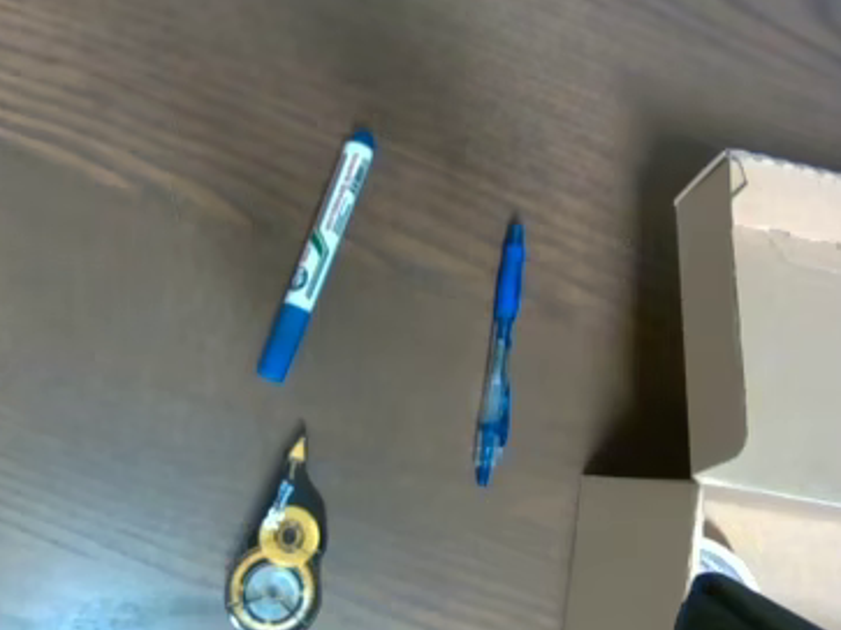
Which direction, left or right, is a sideways-moving arm going if it passes over the blue pen at pixel (494, 413) before the blue marker at pixel (313, 265)? -> left
Taking min over x of the image's centre point and the blue cap at pixel (288, 325), which would be picked, the centre or the object? -> the object
If the camera image is displayed rotated a half-turn, which side, left or right, would the blue pen at pixel (494, 413) be on relative to the blue marker at pixel (313, 265)? -> left
If you stood beside the camera facing the same way as the lens, which side is the blue cap at pixel (288, 325) on, left or right? -> left
